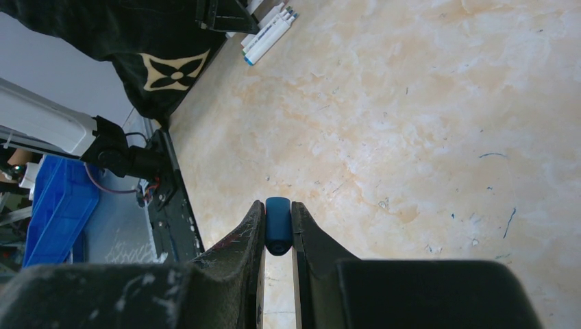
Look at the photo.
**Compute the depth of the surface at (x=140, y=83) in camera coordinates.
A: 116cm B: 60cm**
B

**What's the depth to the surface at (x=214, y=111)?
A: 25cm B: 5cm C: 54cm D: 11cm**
C

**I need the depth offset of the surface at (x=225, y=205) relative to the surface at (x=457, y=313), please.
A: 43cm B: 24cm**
A

